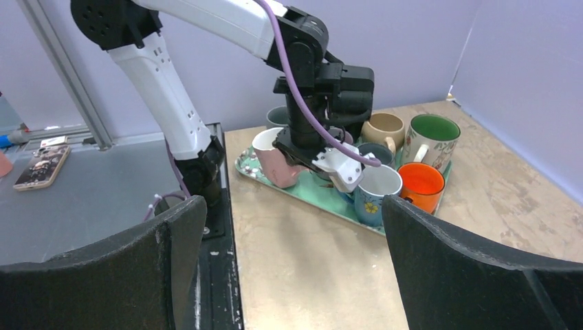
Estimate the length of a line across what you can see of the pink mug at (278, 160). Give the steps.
Physical size ≈ 12.7 cm
Endpoints: (262, 132), (293, 184)
Size in pixels = √((293 − 262)² + (184 − 132)²) = 61 px
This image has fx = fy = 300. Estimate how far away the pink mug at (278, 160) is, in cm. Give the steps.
Distance from the camera = focal length × physical size ÷ size in pixels = 300 × 12.7 ÷ 61 = 62.5 cm
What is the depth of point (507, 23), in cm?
73.2
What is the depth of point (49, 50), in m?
0.611
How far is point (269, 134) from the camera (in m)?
0.609
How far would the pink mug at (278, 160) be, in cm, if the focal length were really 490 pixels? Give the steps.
Distance from the camera = focal length × physical size ÷ size in pixels = 490 × 12.7 ÷ 61 = 102.0 cm
